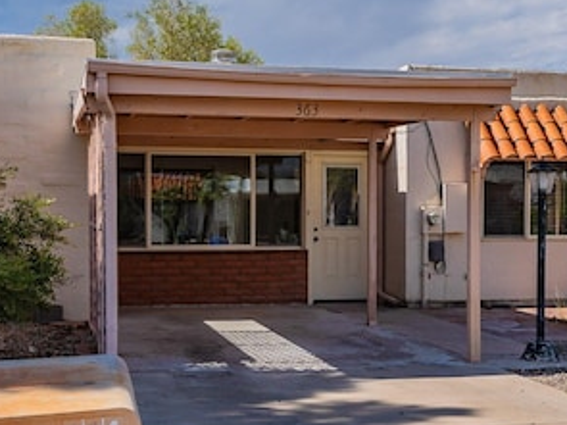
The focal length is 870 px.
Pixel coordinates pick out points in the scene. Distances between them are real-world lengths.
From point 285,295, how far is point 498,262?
3479 mm

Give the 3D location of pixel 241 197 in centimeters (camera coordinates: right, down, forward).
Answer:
(-67, -25, 1407)

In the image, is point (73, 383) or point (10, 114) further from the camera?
point (10, 114)

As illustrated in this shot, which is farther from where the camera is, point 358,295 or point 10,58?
point 358,295

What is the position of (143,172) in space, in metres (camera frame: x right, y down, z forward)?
(-2.18, -0.63, 13.66)

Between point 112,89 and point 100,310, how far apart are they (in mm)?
2408

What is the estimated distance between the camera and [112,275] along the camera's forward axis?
7941 millimetres

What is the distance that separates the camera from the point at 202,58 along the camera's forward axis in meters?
31.8

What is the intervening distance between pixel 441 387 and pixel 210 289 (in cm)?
656

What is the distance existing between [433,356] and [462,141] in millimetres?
5265

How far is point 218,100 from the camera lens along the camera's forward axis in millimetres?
8258

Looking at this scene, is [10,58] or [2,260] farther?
[10,58]

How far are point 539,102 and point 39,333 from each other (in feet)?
27.7

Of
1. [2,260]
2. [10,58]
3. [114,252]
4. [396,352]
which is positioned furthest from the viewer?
[10,58]

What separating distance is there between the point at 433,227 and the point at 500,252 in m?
1.35

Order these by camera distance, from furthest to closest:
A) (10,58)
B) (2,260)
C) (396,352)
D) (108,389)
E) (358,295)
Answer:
1. (358,295)
2. (10,58)
3. (396,352)
4. (2,260)
5. (108,389)

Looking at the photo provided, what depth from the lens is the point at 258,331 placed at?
1106 cm

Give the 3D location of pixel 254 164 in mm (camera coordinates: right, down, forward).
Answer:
(-455, -774, 14008)

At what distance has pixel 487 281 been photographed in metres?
13.8

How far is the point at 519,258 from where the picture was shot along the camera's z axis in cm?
1386

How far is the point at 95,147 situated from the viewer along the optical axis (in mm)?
10168

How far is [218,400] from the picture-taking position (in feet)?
23.7

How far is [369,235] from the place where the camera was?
38.5 ft
